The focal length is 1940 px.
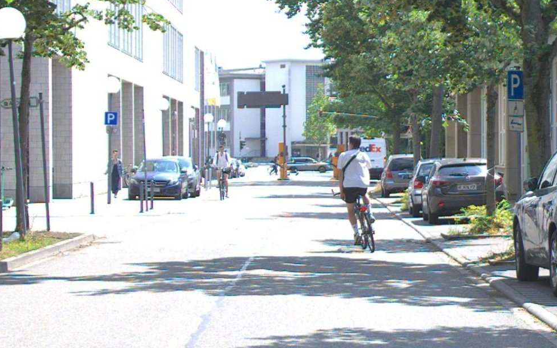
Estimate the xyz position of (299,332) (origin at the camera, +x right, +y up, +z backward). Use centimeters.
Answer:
(17, -133, -1640)

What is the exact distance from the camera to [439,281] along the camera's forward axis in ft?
77.0

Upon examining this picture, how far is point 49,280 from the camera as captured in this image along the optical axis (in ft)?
80.0

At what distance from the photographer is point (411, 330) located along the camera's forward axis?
1681cm

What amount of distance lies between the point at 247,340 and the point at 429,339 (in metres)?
1.49

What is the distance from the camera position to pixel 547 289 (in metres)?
21.3

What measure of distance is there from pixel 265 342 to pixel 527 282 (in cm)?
774

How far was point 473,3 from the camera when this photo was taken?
97.9ft

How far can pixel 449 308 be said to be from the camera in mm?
19197

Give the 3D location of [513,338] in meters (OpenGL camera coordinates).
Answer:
(1.95, -1.35, -16.07)

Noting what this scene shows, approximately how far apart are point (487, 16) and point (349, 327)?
13811 millimetres

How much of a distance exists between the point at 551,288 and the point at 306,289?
9.02ft

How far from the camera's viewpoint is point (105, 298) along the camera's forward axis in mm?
20879

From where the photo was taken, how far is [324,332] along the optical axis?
16.4m

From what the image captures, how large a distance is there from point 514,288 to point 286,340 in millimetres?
6945

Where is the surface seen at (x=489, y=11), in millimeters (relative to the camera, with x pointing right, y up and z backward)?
(3759, 2881, -34476)

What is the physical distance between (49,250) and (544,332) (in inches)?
581

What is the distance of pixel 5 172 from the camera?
165 feet
